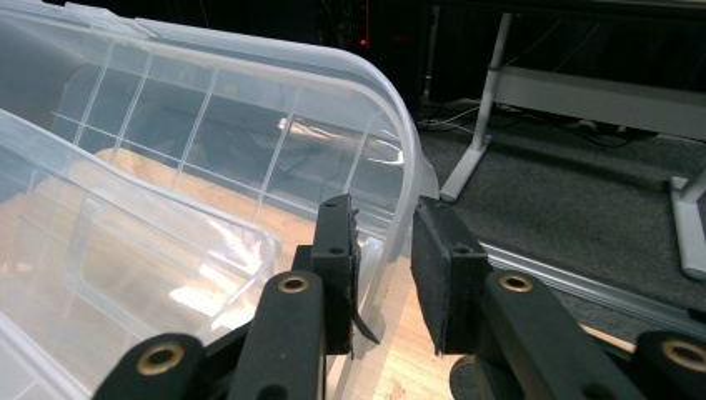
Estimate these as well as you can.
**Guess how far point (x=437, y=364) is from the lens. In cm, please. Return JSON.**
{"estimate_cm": 27}

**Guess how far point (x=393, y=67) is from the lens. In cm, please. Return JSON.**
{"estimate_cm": 174}

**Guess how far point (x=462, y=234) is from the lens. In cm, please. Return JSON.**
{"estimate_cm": 8}

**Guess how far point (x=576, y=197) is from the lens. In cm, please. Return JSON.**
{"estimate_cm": 135}

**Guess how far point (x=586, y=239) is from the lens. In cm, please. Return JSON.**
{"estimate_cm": 120}

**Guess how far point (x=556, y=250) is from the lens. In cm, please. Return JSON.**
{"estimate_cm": 117}

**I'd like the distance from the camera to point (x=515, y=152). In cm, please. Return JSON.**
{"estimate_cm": 158}

